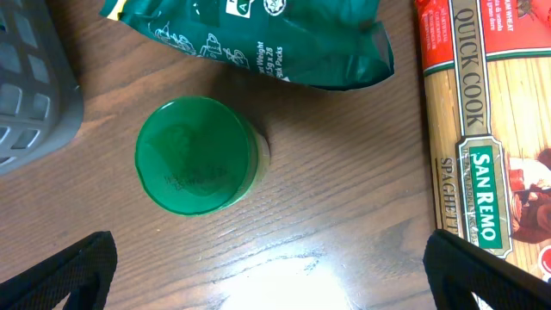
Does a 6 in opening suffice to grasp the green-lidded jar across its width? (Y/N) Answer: Y
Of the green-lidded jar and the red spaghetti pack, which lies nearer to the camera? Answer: The green-lidded jar
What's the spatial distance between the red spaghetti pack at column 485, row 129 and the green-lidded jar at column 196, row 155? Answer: 7.2 in
